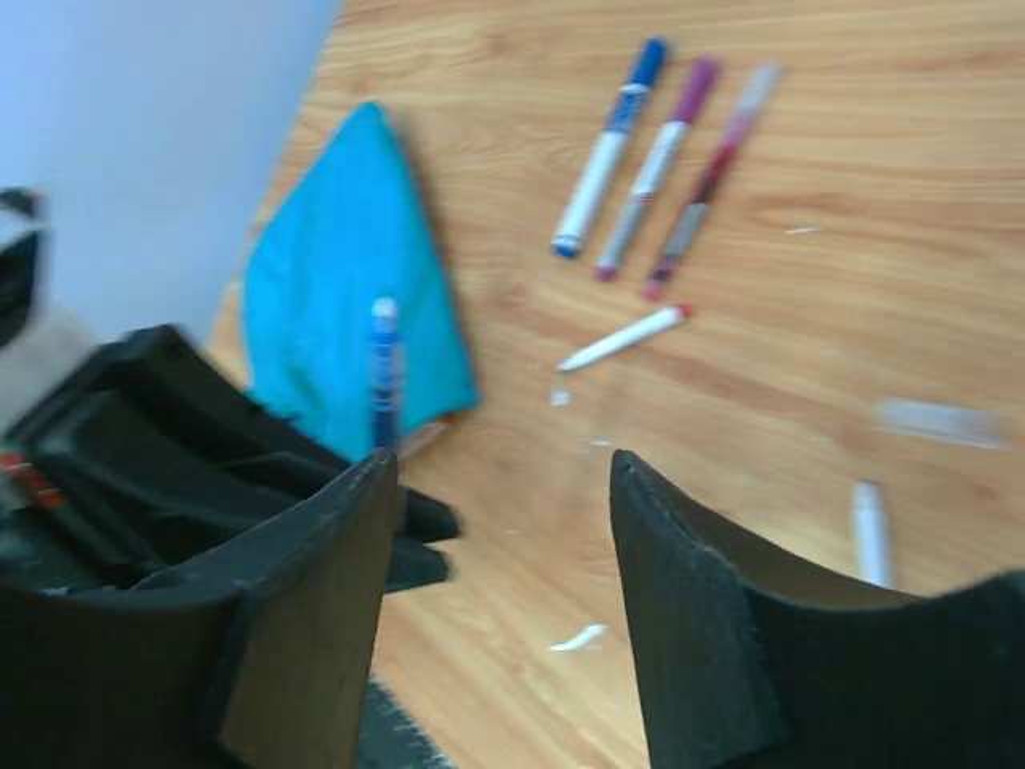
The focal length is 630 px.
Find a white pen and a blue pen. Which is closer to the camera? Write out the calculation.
White pen: at (670, 316), depth ≈ 33.6 cm
Blue pen: at (610, 144), depth ≈ 38.2 cm
Depths: 33.6 < 38.2
Answer: white pen
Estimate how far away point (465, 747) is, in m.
0.363
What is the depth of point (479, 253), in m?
0.452
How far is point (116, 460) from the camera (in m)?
0.171
